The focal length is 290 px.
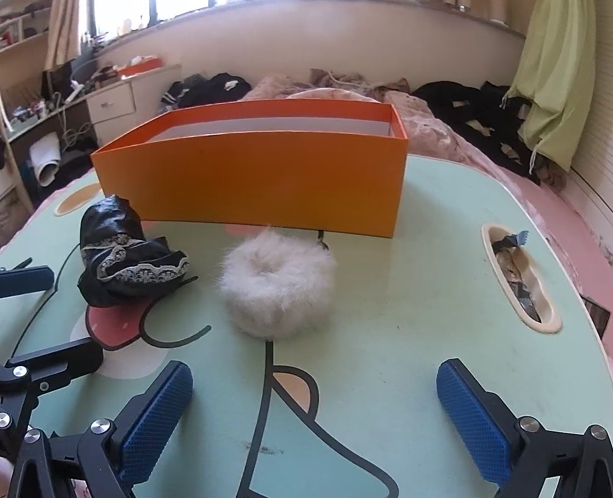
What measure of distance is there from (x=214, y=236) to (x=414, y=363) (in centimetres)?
15.4

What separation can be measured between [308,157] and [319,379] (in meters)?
0.123

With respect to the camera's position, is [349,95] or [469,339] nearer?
[469,339]

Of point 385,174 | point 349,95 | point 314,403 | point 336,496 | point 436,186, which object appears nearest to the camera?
point 336,496

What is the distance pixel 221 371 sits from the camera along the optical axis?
0.387ft

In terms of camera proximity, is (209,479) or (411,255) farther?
(411,255)

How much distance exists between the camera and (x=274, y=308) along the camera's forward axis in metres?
0.125

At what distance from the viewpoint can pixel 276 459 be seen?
0.285 feet

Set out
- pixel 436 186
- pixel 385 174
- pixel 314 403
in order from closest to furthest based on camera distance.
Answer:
pixel 314 403 < pixel 385 174 < pixel 436 186

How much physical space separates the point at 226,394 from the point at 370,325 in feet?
0.250

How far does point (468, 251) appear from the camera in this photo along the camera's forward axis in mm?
189

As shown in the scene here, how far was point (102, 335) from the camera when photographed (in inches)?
5.19

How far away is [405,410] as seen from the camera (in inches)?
3.99

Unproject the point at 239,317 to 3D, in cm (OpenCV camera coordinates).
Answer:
(-3.2, 3.2, 13.2)

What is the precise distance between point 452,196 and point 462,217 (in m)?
0.039

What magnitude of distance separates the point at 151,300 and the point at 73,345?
57mm

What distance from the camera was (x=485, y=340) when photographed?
5.11 inches

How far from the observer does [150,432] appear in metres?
0.066

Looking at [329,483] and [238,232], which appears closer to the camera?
[329,483]

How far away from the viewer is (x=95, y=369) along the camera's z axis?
0.112 metres

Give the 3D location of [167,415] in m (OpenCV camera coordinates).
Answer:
(-0.049, 0.056, 0.080)

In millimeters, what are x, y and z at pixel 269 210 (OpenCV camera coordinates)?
(-26, -27, 201)

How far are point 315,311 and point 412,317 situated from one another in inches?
2.05
